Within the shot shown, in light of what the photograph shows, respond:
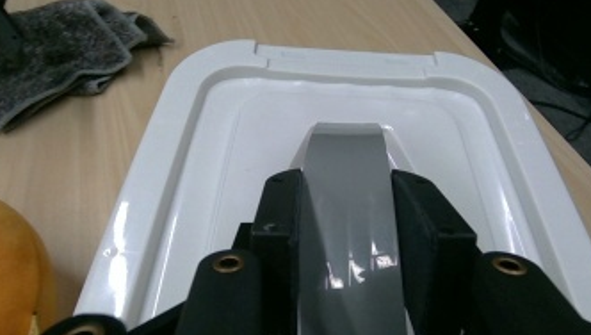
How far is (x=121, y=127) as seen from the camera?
0.339 m

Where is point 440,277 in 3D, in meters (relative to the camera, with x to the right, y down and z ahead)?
(0.027, 0.020, 0.071)

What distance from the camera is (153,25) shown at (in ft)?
1.247

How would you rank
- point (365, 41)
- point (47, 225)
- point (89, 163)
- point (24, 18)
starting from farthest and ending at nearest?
point (365, 41) → point (24, 18) → point (89, 163) → point (47, 225)

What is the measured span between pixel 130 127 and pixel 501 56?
1.621 meters

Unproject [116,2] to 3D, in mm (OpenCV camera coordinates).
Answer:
(-206, -190, 454)

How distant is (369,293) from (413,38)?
415 millimetres

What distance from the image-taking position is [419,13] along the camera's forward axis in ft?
1.545

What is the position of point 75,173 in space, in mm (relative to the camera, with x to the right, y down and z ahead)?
(-172, 5, 308)

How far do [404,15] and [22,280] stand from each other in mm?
451

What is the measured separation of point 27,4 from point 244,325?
531 mm

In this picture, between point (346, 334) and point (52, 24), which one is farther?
point (52, 24)

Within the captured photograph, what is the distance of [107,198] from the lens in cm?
29.5

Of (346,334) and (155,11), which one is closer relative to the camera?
(346,334)

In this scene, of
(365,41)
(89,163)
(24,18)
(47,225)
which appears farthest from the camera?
(365,41)

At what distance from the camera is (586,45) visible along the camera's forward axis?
1.309 meters

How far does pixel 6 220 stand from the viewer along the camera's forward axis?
20.7 cm

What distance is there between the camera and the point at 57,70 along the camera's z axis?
0.350m

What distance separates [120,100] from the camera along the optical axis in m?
0.358

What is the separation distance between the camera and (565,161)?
1.091 feet

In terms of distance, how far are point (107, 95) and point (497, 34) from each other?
158.3 centimetres

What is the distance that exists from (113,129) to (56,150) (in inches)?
1.82

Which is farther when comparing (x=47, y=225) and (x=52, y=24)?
(x=52, y=24)
